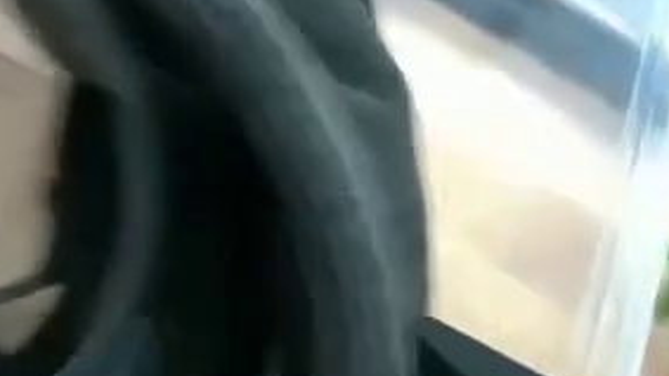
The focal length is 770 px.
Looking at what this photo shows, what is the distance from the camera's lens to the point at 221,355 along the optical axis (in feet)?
0.411

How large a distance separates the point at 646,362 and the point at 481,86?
0.135 meters

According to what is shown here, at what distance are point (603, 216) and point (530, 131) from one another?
1.89 inches

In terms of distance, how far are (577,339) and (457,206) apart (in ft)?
0.240

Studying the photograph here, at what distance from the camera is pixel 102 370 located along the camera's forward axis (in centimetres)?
8.1

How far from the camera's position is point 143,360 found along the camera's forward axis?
0.287 feet

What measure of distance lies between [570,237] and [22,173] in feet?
0.751

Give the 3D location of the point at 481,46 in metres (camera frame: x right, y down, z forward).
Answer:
(0.063, -0.062, 0.359)

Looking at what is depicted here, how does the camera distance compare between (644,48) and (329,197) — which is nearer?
(329,197)

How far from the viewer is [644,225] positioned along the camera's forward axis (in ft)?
1.153

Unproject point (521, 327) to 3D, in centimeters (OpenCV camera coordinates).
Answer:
(7.5, 5.7, 32.5)

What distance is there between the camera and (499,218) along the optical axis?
0.337 meters

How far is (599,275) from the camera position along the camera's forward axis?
34.3 cm

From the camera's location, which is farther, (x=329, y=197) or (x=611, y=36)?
(x=611, y=36)

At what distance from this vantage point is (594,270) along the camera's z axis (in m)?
0.343

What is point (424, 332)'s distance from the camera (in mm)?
102
